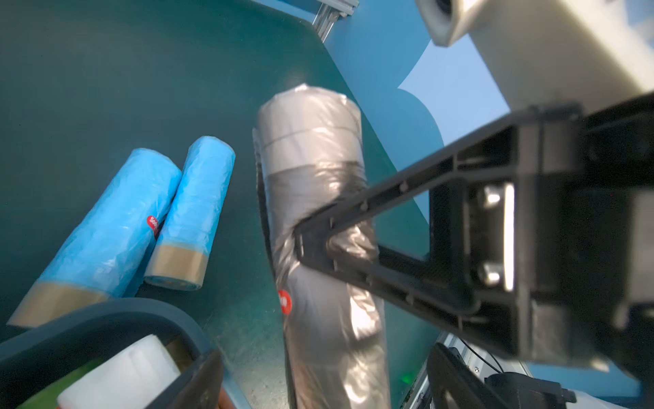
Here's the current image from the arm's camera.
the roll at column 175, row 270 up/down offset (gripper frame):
down by 32mm
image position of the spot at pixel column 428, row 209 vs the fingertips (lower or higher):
higher
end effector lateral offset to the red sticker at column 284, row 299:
left by 16mm
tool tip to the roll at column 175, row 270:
152mm
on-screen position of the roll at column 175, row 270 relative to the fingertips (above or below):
above
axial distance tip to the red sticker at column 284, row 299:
13mm
